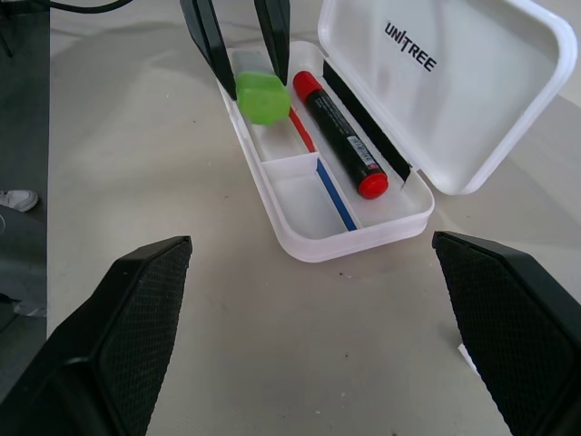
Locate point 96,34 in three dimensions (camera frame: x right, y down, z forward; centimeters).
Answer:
(-18.1, -17.7, 34.4)

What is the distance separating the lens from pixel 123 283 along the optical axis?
0.067 metres

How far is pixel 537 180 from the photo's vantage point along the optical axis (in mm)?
252

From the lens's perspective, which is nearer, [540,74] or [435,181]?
[540,74]

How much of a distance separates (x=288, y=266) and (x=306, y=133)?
9.7cm

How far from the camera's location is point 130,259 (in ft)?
0.251

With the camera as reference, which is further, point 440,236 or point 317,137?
point 317,137

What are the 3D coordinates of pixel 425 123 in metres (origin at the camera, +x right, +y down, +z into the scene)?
(0.086, -0.058, 0.219)

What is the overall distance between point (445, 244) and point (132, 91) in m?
0.283

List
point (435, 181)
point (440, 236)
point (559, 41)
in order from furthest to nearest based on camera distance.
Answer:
point (435, 181) > point (559, 41) > point (440, 236)

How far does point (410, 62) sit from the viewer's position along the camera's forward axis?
0.714ft

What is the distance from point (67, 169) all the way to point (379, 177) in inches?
8.13

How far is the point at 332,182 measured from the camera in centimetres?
22.1

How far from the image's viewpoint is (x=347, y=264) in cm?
20.5

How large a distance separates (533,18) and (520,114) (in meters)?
0.039

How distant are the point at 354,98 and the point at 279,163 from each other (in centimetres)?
8.6

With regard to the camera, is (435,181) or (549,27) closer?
(549,27)

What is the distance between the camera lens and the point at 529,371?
0.210 ft

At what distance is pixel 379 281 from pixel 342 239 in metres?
0.036

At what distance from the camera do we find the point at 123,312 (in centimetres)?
6.1

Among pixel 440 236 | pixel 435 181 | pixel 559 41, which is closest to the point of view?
pixel 440 236

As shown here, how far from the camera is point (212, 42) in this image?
0.187 meters

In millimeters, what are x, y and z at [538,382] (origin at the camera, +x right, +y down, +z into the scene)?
(44, 29, 62)
